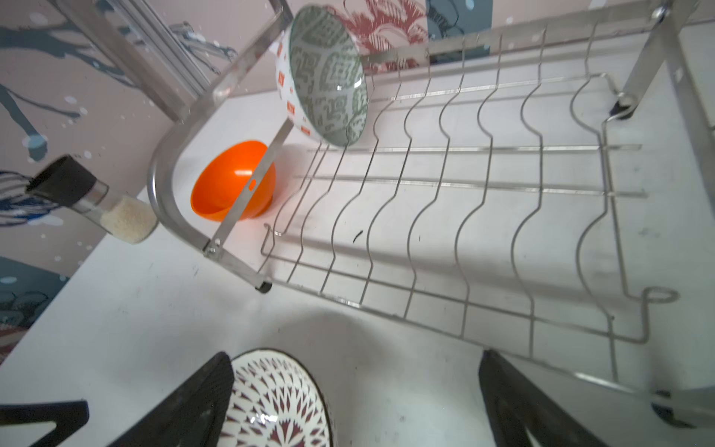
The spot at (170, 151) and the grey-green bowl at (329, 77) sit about 184mm from each other.
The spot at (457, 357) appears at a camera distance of 184mm.
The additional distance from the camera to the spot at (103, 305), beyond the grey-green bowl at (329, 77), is 64mm.
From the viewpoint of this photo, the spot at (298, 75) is 266mm away.
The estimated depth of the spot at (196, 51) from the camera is 559mm.
